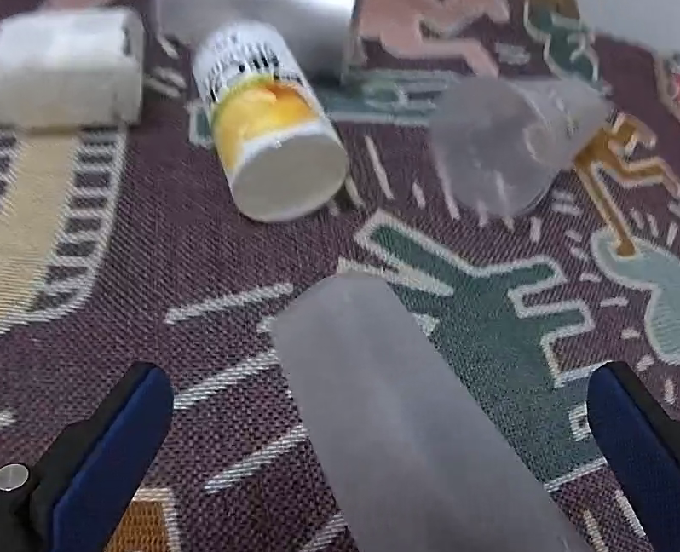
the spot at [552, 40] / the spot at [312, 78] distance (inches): 11.7
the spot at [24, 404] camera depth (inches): 7.7
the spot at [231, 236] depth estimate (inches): 10.7
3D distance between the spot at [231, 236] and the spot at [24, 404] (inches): 5.4
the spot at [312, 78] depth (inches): 14.1
